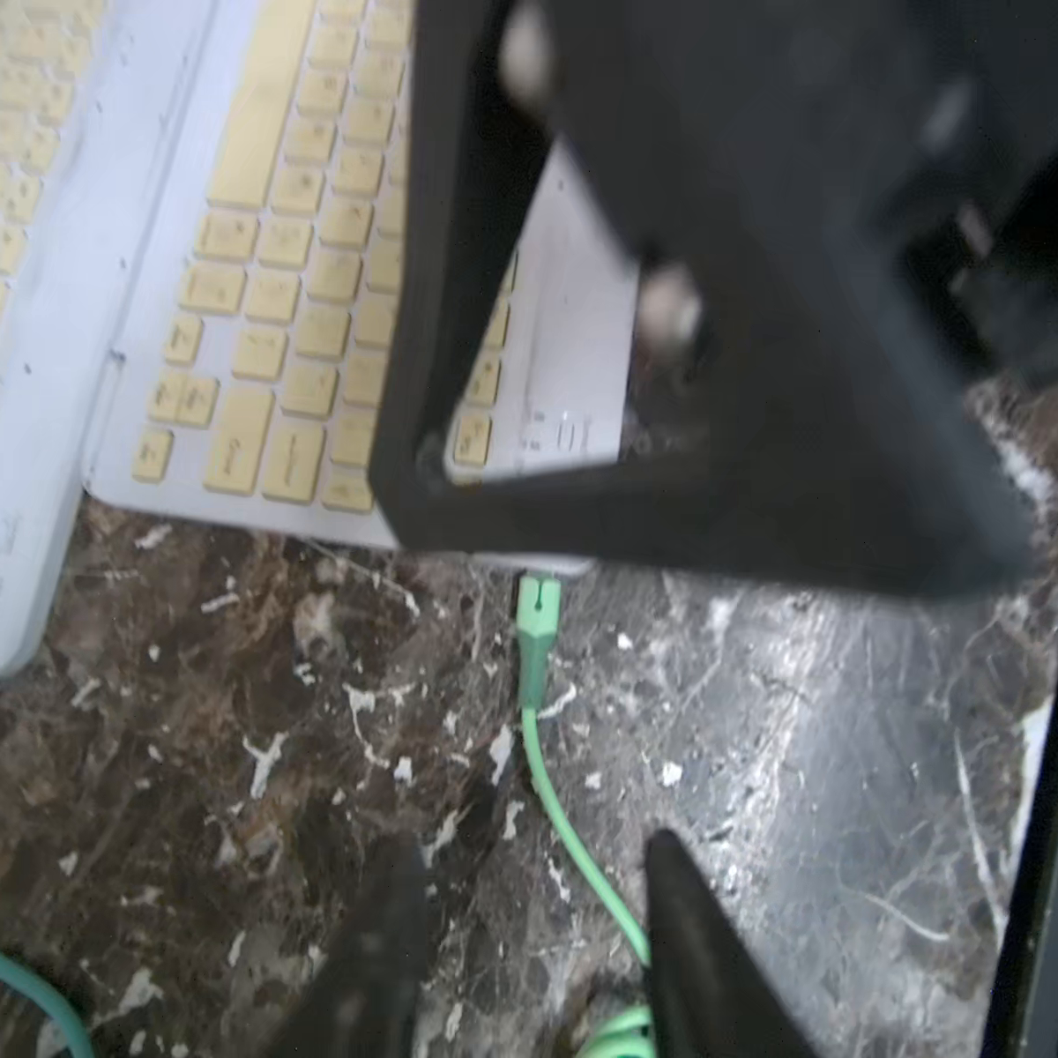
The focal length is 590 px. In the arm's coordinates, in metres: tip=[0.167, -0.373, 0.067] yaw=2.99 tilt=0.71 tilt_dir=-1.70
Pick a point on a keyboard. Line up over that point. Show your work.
Keyboard: at (236, 438)
Where the gripper would land: (538, 802)
Error right in the image ~ -0.084 m
Error up in the image ~ 0.089 m
Image right, in the arm's axes = (cos(yaw), sin(yaw)) = (cos(2.99), sin(2.99)) = (-0.989, 0.151)
Image up, in the arm's axes = (-sin(yaw), cos(yaw)) = (-0.151, -0.989)
Move = error right * image right + error up * image up = -0.084 * (-0.989, 0.151) + 0.089 * (-0.151, -0.989) = (0.070, -0.101) m
Target = tip + move = (0.167, -0.373) + (0.070, -0.101) = (0.237, -0.474) m
Distance to move = sqrt(0.070**2 + (-0.101)**2) = 0.123 m
Lined up to begin with (within 0.02 m)? 0.123 >= 0.02, so no
